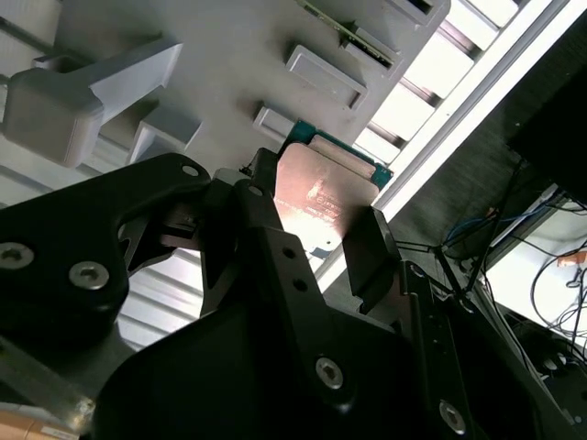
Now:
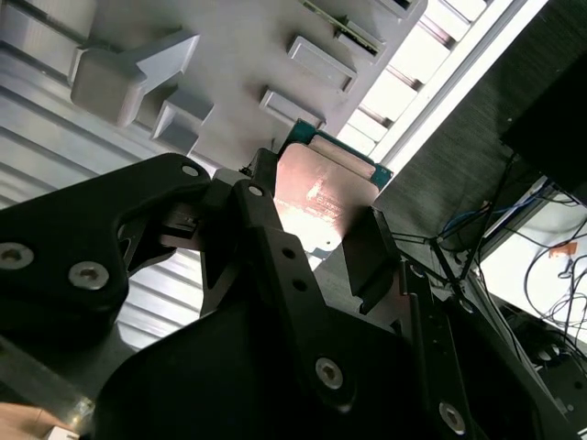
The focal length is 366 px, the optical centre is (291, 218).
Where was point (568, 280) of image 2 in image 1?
[576, 289]
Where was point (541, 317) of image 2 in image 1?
[548, 326]
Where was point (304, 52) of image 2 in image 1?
[304, 64]
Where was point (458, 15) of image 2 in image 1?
[485, 19]
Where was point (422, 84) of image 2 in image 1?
[440, 99]
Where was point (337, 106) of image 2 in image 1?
[343, 125]
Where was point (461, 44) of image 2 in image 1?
[488, 54]
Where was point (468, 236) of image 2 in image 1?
[473, 243]
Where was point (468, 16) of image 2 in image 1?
[496, 22]
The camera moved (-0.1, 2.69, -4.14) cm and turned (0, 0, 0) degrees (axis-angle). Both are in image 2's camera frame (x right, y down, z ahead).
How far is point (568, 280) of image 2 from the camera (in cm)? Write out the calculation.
Match in image 1: (576, 289)
Lens distortion: small
Without the rotation = (576, 289) rotated by (0, 0, 0) degrees = (576, 289)
Parallax in y = 289 - 280 = 9 px, too small to triangulate
Depth by eye ~ 137.1 cm
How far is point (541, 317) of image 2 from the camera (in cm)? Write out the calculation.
Match in image 1: (548, 326)
Lens distortion: small
Without the rotation = (548, 326) rotated by (0, 0, 0) degrees = (548, 326)
Parallax in y = 326 - 317 = 9 px, too small to triangulate
Depth by eye ~ 149.2 cm
